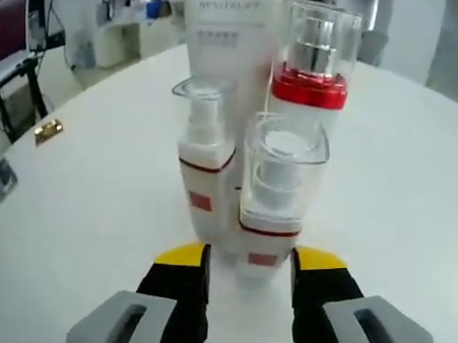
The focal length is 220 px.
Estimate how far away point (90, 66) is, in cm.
267.4
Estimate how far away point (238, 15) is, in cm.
9.4
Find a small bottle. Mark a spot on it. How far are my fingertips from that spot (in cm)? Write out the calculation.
Where the fingertips would meet: at (267, 236), depth ≈ 12.8 cm
Small bottle: at (207, 145), depth ≈ 10.6 cm
Ahead = object depth − fingertip depth = 10.6 − 12.8 = -2.2 cm
Right of the fingertips ≈ -3.2 cm
Down from the fingertips ≈ -5.7 cm
Straight-line distance = √(ahead² + right² + down²) = √((-2.2)² + (-3.2)² + (-5.7)²) = 6.9 cm
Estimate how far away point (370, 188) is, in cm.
21.8
